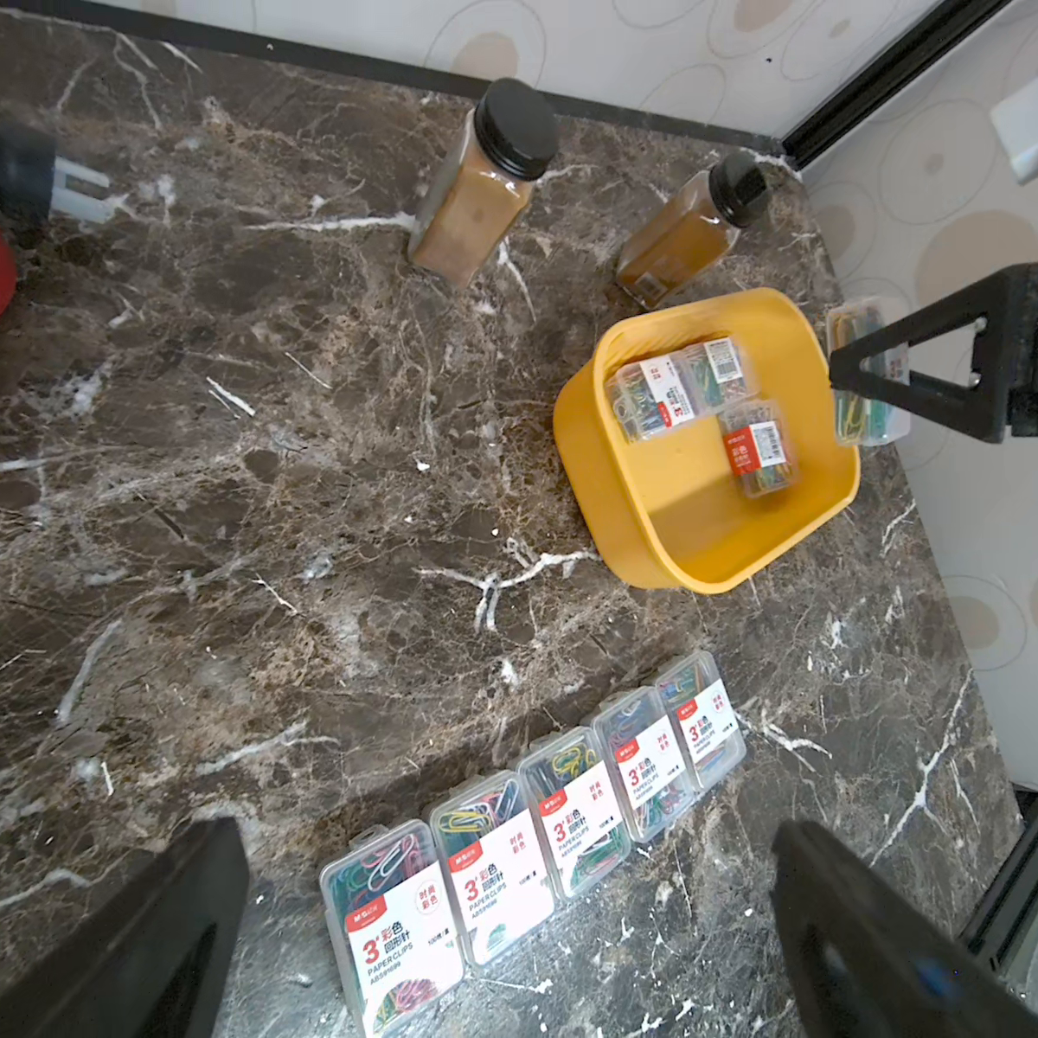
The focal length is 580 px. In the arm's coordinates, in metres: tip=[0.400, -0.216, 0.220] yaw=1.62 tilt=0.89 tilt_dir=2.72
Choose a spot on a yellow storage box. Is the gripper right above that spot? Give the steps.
Yellow storage box: pixel (677, 528)
Spot straight below the gripper: (285, 756)
Offset right in the image: about 0.254 m
Offset up in the image: about 0.136 m
Image right, in the arm's axes = (cos(yaw), sin(yaw)) = (cos(1.62), sin(1.62)) = (-0.049, 0.999)
Image up, in the arm's axes = (-sin(yaw), cos(yaw)) = (-0.999, -0.049)
Move = offset right * image right + offset up * image up = 0.254 * (-0.049, 0.999) + 0.136 * (-0.999, -0.049) = (-0.148, 0.247) m
Target = tip + move = (0.400, -0.216) + (-0.148, 0.247) = (0.252, 0.031) m
Distance to move = sqrt((-0.148)^2 + 0.247^2) = 0.288 m
Lined up (within 0.02 m)? 0.288 >= 0.02, so no
